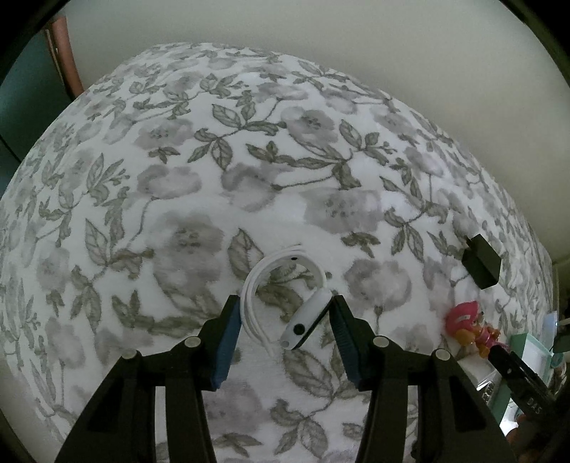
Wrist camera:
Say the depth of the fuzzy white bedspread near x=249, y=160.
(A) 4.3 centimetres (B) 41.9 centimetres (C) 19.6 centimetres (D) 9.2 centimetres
C

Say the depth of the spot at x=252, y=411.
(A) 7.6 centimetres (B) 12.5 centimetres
B

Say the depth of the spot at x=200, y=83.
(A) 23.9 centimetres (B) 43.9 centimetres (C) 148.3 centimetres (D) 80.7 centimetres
A

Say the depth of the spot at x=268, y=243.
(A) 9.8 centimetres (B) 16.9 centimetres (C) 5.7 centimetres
B

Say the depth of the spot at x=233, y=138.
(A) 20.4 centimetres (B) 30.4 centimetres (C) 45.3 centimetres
A

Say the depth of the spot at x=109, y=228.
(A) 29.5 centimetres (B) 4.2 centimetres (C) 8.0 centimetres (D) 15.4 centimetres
D

